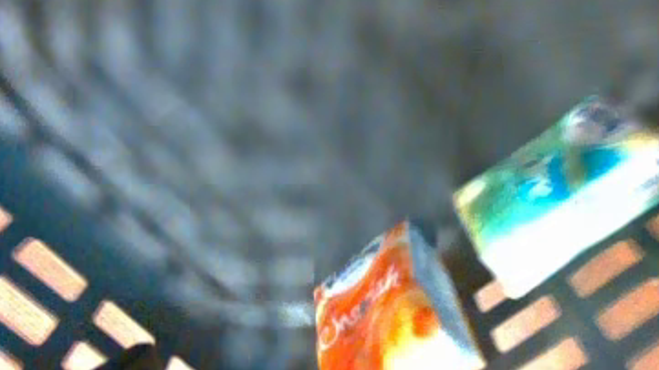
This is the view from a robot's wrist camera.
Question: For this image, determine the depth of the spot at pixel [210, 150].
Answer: ~244 millimetres.

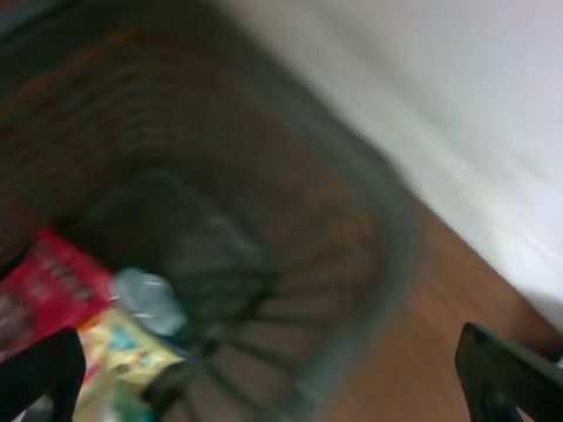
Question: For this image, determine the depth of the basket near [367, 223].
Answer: ~516 millimetres.

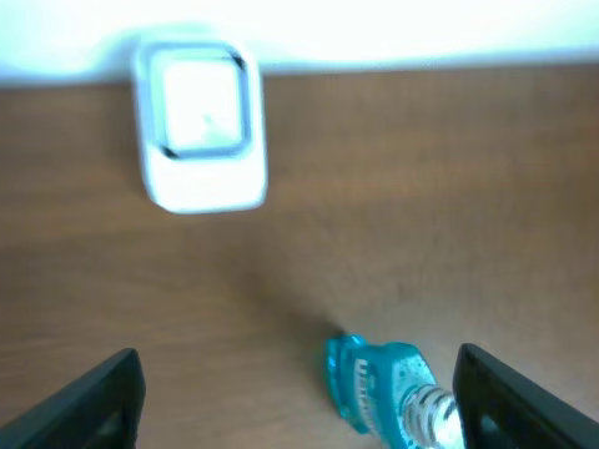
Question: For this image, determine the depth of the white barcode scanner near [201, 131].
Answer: ~326 millimetres.

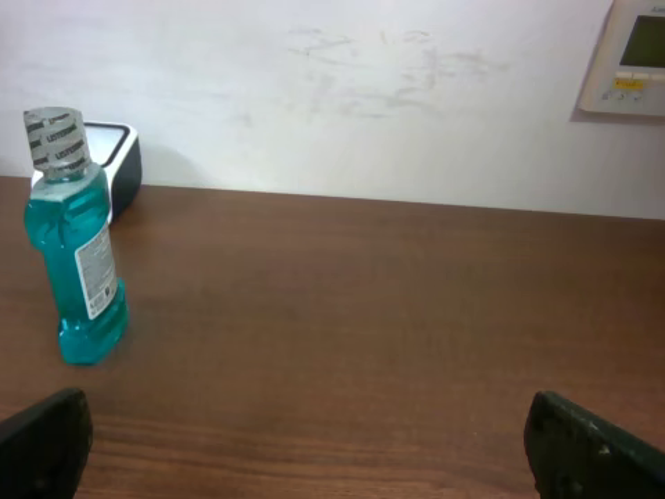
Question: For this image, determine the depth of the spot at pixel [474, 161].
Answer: ~622 millimetres.

